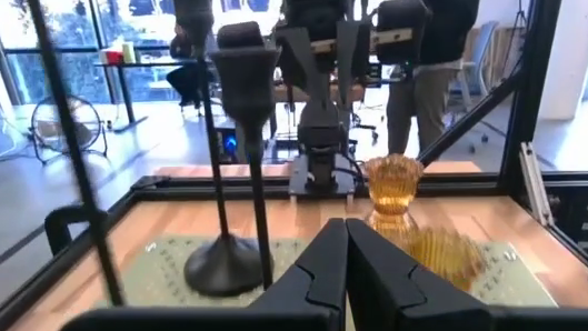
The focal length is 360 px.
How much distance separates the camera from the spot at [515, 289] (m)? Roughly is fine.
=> 0.25 m
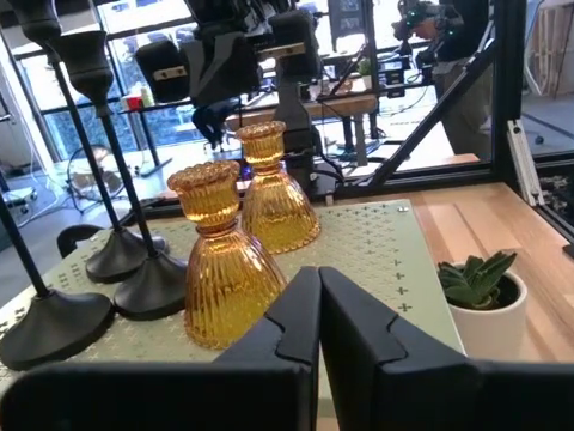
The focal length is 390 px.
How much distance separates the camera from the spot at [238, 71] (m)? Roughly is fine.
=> 0.38 m
